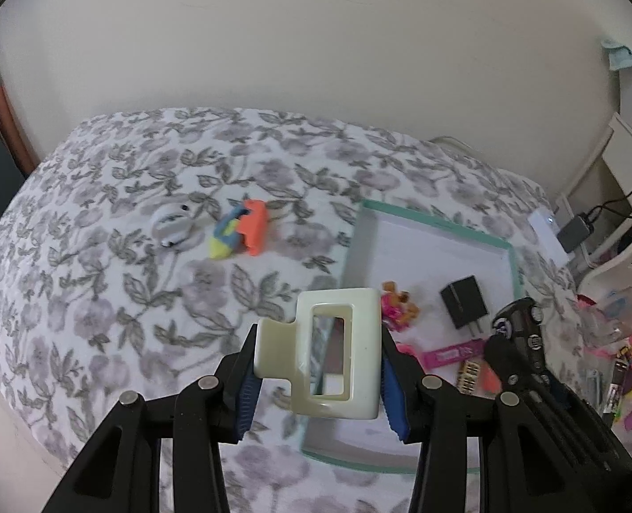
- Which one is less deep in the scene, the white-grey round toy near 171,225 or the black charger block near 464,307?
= black charger block
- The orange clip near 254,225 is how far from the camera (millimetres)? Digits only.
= 316
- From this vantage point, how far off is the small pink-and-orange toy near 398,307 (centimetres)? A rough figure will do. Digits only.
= 26
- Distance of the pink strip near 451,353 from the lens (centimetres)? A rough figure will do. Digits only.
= 25
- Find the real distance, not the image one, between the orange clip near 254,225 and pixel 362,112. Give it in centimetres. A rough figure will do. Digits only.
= 35
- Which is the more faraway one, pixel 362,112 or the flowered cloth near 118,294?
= pixel 362,112
